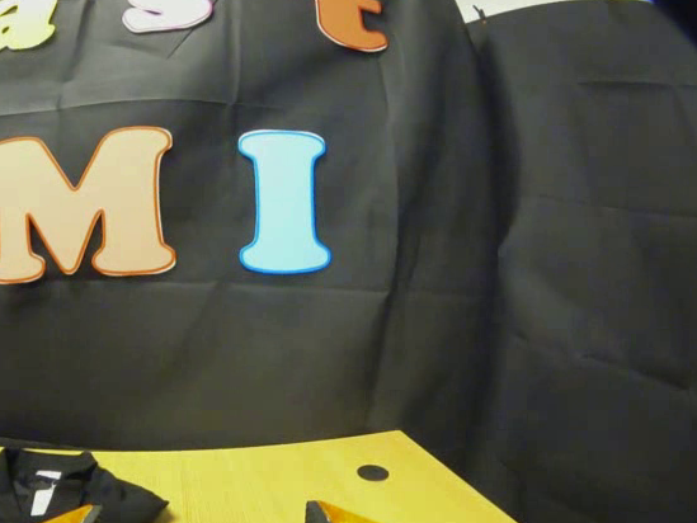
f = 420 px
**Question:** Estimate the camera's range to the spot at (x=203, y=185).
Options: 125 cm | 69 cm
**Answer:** 69 cm

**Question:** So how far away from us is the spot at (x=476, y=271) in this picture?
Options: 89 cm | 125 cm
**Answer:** 89 cm

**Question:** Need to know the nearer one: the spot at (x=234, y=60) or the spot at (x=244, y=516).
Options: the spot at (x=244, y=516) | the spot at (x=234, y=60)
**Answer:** the spot at (x=244, y=516)

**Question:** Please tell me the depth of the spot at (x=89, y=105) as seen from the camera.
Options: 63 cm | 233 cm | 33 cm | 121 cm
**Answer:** 63 cm

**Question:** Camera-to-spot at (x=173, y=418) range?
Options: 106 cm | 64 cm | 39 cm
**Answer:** 64 cm

